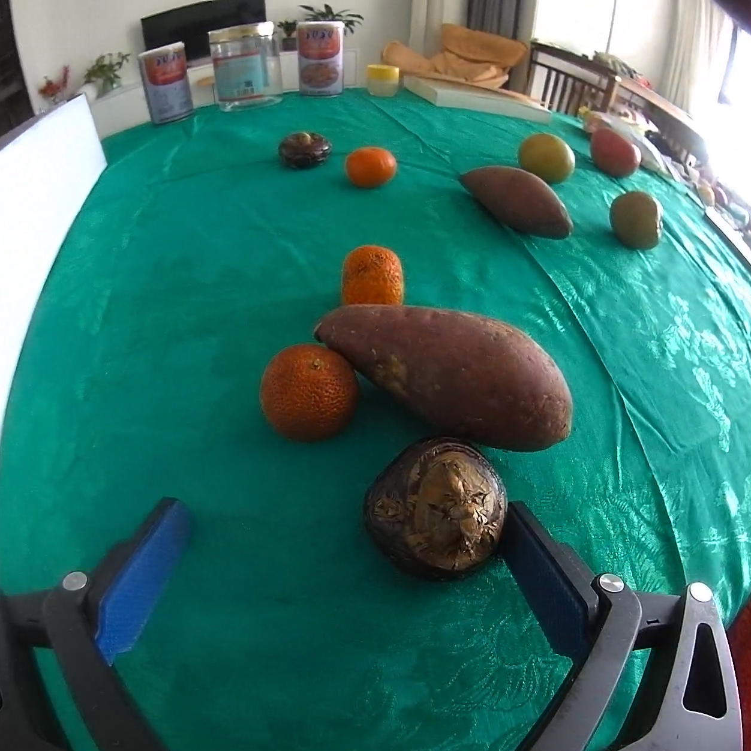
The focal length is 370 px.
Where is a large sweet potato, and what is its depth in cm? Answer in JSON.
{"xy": [472, 375], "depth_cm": 10.4}
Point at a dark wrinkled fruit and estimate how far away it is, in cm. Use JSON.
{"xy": [436, 504], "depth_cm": 9.4}
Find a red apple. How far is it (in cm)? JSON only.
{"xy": [616, 161], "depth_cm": 27.9}
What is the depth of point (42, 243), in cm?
17.8
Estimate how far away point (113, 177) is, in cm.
27.0
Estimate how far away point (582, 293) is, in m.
0.173
